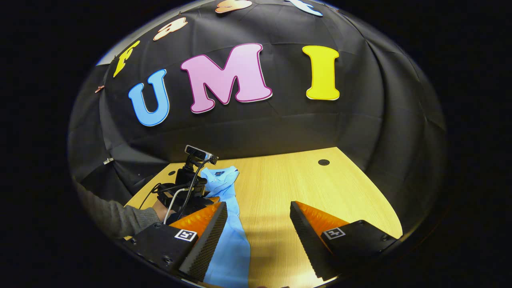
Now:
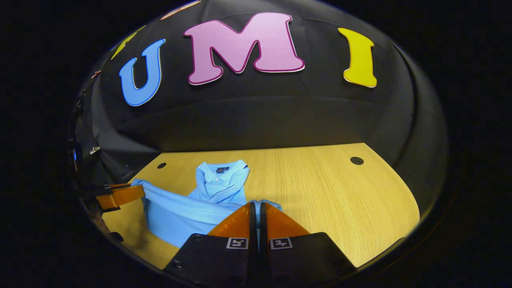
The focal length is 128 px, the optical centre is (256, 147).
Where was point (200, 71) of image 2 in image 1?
[198, 102]
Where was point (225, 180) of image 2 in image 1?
[221, 179]
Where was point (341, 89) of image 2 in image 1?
[305, 106]
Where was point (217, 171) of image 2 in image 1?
[216, 174]
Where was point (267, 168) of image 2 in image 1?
[251, 171]
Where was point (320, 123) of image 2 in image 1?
[291, 135]
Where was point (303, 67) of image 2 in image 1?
[271, 94]
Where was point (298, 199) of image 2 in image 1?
[269, 190]
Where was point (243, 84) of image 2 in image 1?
[229, 111]
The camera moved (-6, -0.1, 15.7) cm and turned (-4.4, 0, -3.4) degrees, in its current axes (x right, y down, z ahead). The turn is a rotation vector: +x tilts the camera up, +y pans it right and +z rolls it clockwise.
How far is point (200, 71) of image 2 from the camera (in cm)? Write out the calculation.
Match in image 1: (198, 102)
Lens distortion: too large to triangulate
Depth: about 29.8 cm
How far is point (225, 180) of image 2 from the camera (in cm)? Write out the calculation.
Match in image 1: (221, 179)
Lens distortion: too large to triangulate
Depth: about 35.7 cm
